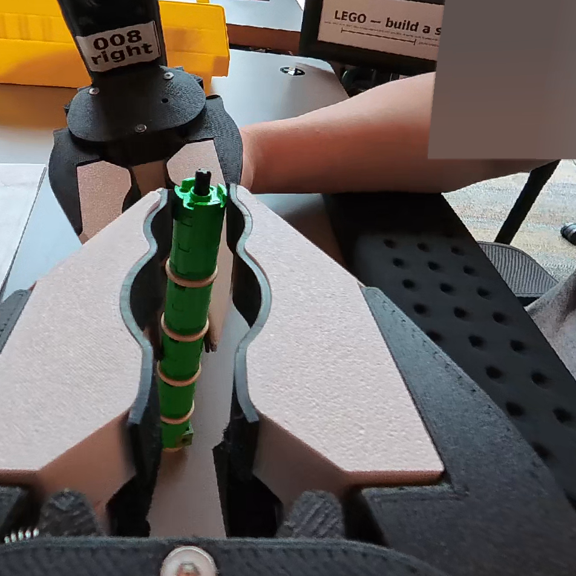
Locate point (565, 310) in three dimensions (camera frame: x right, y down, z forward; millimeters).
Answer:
(184, 11, 376)

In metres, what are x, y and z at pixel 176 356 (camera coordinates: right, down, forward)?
(-0.041, 0.024, 0.175)

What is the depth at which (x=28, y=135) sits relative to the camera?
0.41 m

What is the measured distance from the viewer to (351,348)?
3.41 inches

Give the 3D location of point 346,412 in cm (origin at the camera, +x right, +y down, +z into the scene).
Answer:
(0.8, 1.8, 7.6)

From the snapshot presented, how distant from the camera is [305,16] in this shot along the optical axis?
671mm

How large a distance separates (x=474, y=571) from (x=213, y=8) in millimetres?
531

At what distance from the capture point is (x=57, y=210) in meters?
0.33

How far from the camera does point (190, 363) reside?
0.584ft

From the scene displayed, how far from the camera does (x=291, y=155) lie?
34.5cm

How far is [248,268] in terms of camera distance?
10.1 centimetres

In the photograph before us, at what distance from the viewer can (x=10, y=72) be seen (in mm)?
467

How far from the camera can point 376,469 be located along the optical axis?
0.229ft
